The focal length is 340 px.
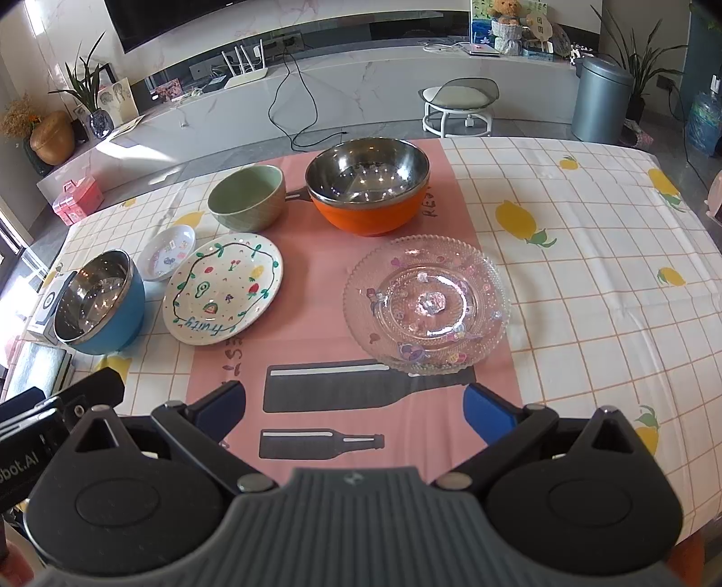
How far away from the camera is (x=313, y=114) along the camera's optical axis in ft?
4.111

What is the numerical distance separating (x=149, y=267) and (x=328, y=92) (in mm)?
1149

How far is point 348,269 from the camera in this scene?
1.084ft

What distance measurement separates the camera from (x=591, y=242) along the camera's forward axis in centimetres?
30.8

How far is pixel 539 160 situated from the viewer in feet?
1.321

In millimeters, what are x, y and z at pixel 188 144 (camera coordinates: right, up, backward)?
(-786, 753, -1324)

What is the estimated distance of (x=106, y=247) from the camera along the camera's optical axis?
0.439m

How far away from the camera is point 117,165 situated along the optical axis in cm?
133.8

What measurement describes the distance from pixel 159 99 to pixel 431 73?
52.94 inches

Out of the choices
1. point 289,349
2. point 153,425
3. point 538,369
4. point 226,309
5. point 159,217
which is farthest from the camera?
point 159,217

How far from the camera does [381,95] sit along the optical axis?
46.68 inches

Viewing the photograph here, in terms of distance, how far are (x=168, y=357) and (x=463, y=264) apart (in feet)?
0.997

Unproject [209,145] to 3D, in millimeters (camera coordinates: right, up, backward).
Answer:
(-682, 742, -1342)

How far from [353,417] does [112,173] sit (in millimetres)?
1897

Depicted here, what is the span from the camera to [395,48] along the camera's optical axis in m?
1.169

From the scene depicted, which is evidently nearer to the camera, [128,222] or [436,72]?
[128,222]

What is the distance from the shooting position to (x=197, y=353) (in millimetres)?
298

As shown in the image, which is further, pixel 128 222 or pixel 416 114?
pixel 416 114

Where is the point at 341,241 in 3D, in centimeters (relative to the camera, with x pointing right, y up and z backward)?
(-1.6, 6.7, -35.4)

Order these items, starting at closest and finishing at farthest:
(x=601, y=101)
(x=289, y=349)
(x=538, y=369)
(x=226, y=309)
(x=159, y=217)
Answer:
(x=538, y=369), (x=289, y=349), (x=226, y=309), (x=159, y=217), (x=601, y=101)

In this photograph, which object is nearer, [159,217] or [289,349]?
[289,349]

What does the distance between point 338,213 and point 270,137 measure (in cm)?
128.6

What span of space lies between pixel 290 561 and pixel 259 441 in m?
0.228
